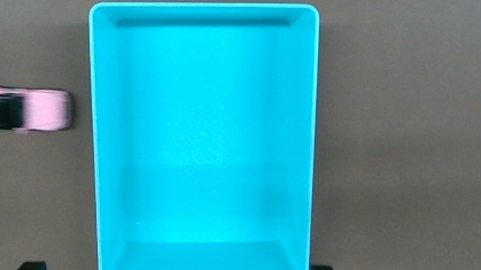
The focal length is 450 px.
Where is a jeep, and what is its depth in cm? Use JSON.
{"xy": [15, 112], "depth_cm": 52.3}
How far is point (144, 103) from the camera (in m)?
0.570
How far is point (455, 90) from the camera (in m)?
0.583
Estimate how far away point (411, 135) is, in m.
0.590
